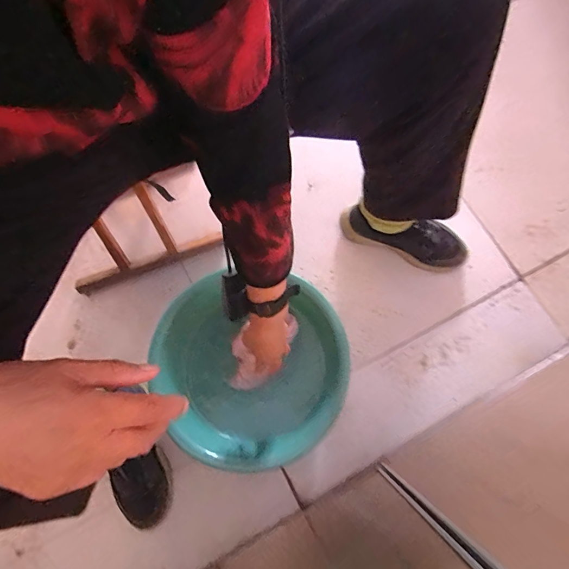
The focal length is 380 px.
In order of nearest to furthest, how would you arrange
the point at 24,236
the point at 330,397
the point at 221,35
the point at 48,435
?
the point at 48,435 → the point at 221,35 → the point at 24,236 → the point at 330,397

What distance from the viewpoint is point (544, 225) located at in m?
0.83

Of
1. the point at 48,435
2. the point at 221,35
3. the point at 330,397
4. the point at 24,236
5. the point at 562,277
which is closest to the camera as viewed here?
the point at 48,435

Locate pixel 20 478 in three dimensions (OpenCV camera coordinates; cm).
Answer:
(-15.2, 11.2, 21.7)

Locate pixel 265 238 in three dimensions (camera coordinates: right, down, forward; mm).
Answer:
(-21, -50, 412)

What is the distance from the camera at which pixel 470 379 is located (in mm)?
745

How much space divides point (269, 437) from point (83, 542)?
1.300ft

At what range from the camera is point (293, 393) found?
0.69 metres

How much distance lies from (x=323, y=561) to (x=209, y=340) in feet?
1.43

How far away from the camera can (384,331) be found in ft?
2.48

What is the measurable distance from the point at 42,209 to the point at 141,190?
232mm

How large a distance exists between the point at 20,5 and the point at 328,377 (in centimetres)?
60.5

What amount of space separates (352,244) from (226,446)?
468mm

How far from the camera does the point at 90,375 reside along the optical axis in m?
0.25

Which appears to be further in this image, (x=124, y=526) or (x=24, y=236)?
(x=124, y=526)

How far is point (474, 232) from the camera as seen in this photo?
0.81 m

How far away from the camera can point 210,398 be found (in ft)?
2.31

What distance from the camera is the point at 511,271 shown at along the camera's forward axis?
79.2 cm

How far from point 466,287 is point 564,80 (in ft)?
2.42

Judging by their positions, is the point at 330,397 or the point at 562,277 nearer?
the point at 330,397

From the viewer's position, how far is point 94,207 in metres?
0.52

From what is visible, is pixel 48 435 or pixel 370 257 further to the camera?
pixel 370 257

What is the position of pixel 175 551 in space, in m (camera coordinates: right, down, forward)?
(-0.199, 0.486, 0.685)
